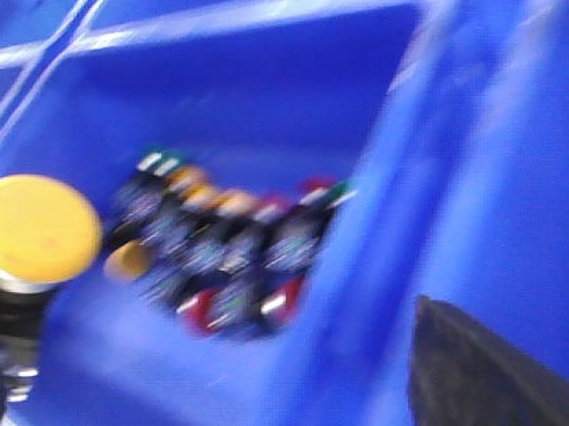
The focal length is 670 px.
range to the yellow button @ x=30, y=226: 19.2 cm
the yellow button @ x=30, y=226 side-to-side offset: 5.0 cm to the left
